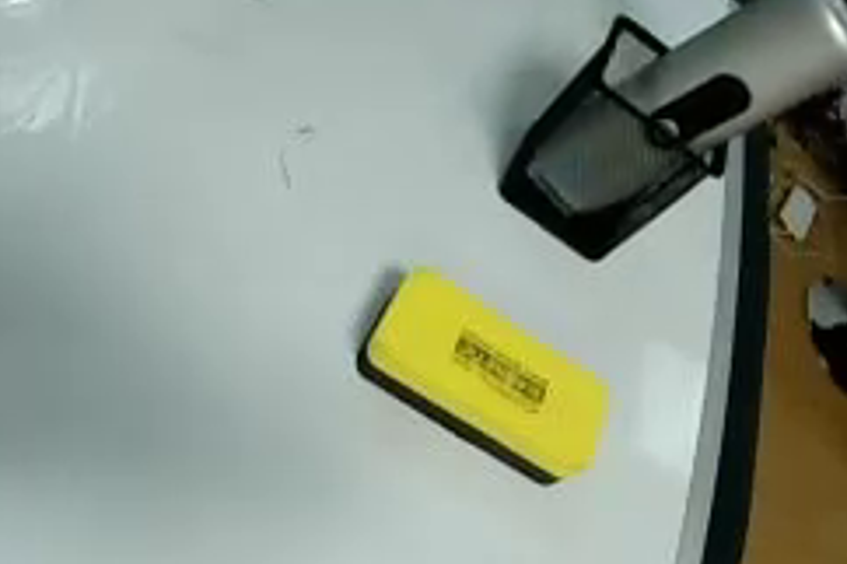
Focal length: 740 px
From one end to the other, the eraser at x=484, y=373 is roughly 11.4 centimetres.
Along the camera's viewing axis, the eraser at x=484, y=373 is 31.2 centimetres out.
